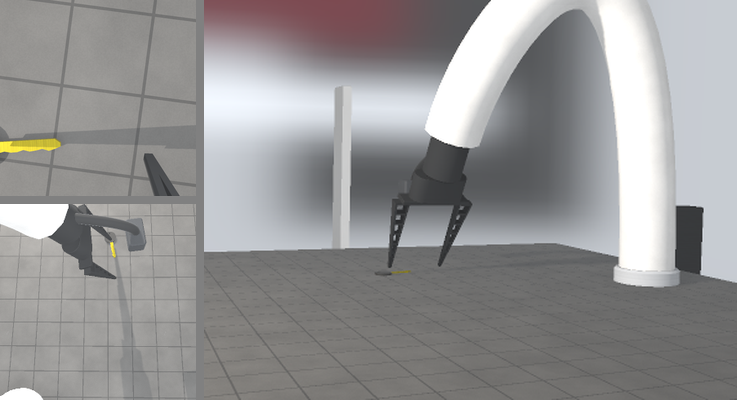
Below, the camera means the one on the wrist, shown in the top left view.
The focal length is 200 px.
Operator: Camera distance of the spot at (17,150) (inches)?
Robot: Around 4 inches.
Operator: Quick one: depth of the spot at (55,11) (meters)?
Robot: Around 0.10 meters.
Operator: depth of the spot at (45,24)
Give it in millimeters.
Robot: Around 105 millimeters.
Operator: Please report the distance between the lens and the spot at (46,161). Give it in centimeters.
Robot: Around 11 centimeters.
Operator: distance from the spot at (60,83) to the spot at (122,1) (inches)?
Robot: Around 2 inches.
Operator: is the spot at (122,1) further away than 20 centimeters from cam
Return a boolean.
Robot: False
